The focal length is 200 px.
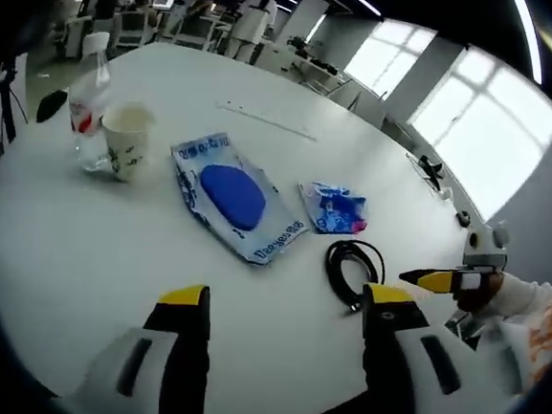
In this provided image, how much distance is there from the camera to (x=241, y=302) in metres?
0.195

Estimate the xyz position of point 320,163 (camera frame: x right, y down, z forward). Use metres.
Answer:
(0.105, -0.103, 0.457)

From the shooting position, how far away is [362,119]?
1086 millimetres

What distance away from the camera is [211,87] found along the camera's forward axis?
1.550ft

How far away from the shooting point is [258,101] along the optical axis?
1.748ft

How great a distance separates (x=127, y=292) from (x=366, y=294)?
0.667 ft

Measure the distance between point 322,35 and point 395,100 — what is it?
12.664 ft

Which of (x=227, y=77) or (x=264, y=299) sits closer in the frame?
(x=264, y=299)

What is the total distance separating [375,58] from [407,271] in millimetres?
4232

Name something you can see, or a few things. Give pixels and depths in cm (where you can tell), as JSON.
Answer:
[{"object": "paper cup", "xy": [128, 138], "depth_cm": 15.9}, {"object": "coiled black cable", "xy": [351, 269]}, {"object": "thin pale strip", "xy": [265, 119], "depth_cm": 46.9}, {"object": "small blue packet", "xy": [334, 207], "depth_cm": 35.2}, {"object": "white table", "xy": [90, 257]}, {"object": "large blue-and-white packet", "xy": [233, 198], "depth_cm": 26.5}]

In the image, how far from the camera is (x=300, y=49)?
2668 millimetres

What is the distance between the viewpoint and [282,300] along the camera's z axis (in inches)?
8.50

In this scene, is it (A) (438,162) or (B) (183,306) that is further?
(A) (438,162)

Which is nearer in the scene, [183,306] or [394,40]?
[183,306]

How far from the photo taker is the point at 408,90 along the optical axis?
2147mm

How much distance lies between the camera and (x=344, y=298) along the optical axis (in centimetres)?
24.8

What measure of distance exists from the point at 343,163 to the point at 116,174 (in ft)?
1.686

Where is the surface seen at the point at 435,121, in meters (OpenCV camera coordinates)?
(2.063, -1.090, 1.826)
